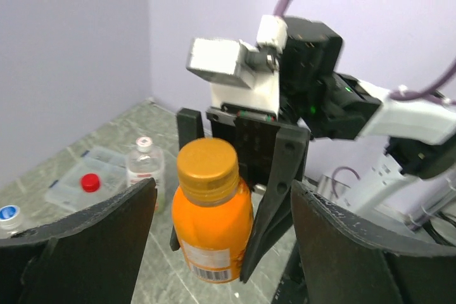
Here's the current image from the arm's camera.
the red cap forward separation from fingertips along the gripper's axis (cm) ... 17.7
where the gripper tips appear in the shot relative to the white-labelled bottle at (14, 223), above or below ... above
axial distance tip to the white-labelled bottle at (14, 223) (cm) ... 10.0
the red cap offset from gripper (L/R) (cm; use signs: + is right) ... -24.6
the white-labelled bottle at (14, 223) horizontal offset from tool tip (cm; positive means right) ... -34.1
